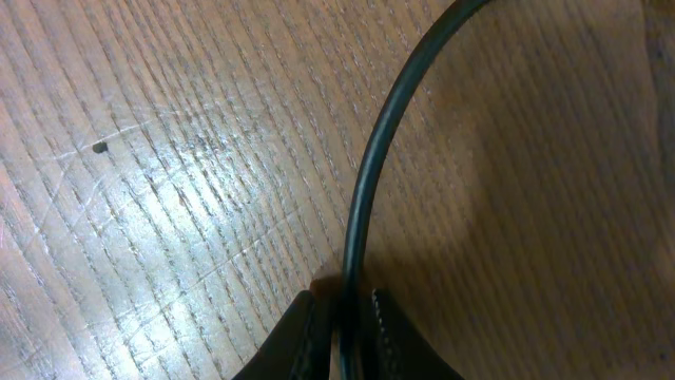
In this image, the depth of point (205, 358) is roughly 99 mm.
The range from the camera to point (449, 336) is 98 mm.
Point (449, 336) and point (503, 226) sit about 35 mm from each other.
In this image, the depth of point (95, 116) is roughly 92 mm.
